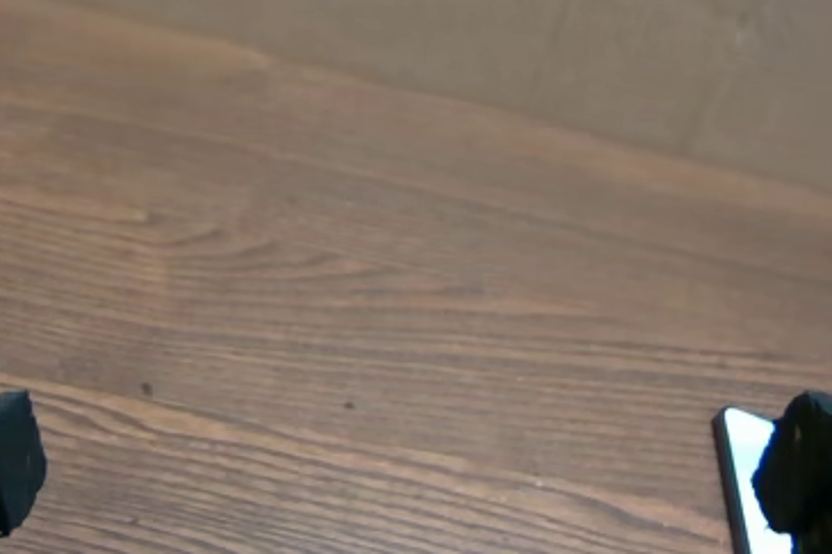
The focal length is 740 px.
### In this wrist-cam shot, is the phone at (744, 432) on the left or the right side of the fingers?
Right.

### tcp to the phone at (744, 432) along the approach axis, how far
19 cm.

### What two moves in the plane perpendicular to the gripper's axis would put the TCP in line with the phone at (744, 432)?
18 cm right and 19 cm down.

